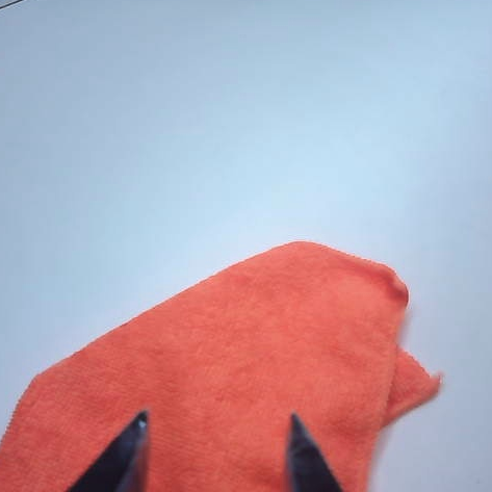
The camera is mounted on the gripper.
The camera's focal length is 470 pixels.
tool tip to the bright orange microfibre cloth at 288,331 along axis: 0.104 meters
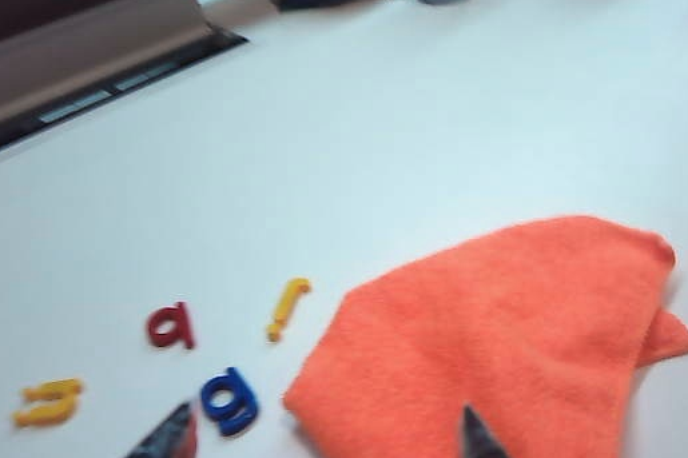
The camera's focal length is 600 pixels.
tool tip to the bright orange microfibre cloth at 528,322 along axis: 0.162 meters
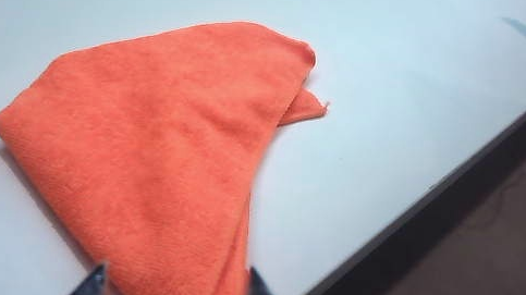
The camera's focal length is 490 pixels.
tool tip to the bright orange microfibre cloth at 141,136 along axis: 0.164 meters
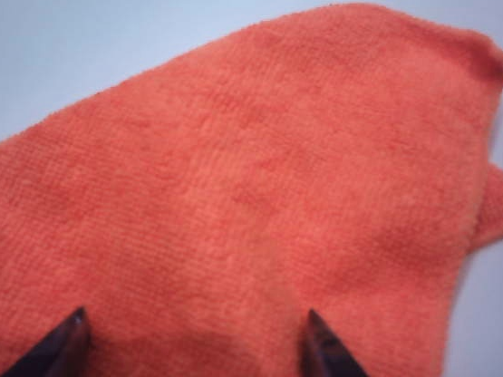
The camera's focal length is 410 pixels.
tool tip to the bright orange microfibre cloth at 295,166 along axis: 0.037 meters
